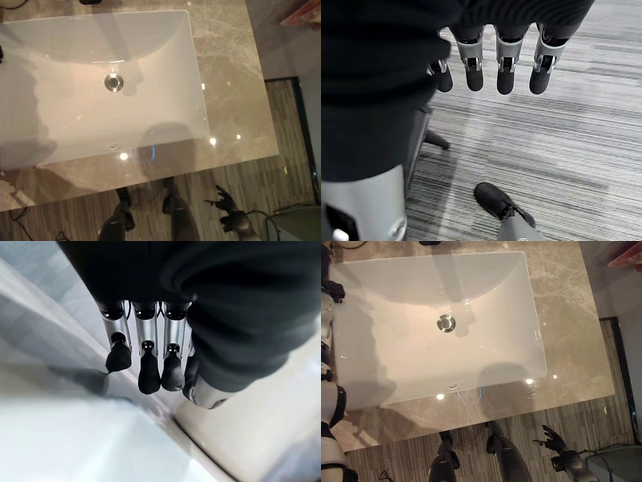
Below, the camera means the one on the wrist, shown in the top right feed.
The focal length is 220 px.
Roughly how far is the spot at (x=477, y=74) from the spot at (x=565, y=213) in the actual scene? about 49.0 centimetres
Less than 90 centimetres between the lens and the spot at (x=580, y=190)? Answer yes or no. yes
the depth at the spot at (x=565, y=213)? about 52.7 centimetres
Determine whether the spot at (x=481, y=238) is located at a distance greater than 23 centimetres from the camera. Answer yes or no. yes
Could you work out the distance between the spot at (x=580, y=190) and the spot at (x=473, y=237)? about 29.9 centimetres
